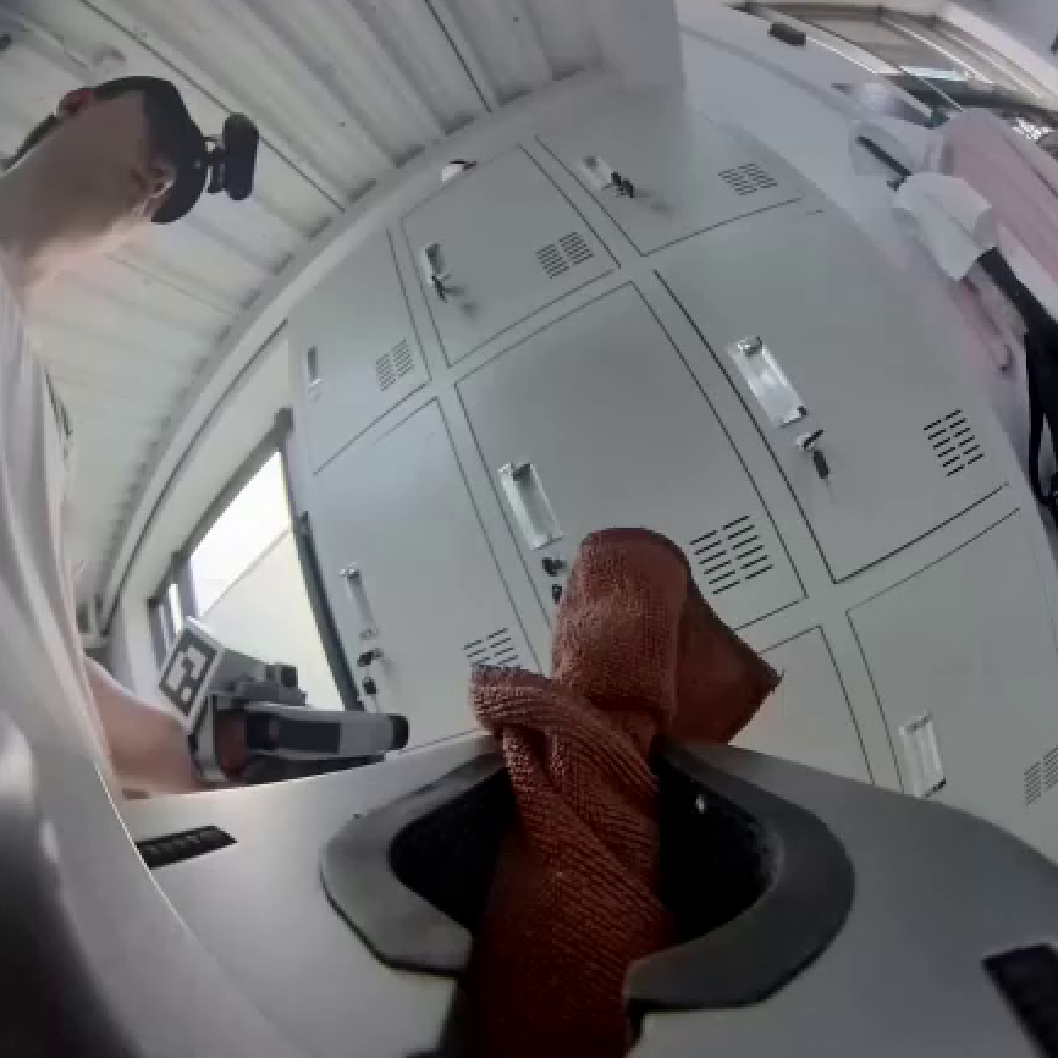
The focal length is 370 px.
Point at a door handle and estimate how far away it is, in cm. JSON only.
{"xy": [519, 480], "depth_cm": 40.2}
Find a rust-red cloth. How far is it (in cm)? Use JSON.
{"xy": [646, 660], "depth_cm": 9.1}
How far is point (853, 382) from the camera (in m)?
0.29
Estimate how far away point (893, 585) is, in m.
0.28
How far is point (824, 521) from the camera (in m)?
0.30
